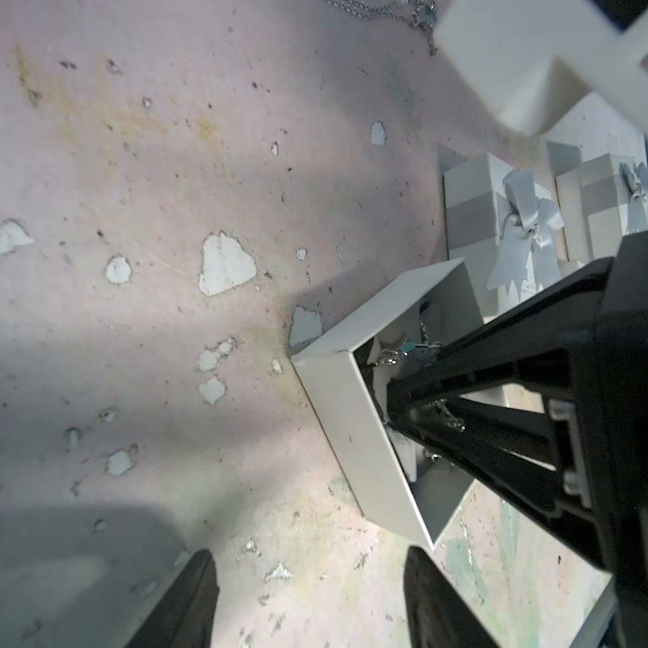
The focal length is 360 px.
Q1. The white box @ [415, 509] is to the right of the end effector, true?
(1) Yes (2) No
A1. 1

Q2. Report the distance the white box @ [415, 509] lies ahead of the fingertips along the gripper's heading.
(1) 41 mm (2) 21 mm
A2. 2

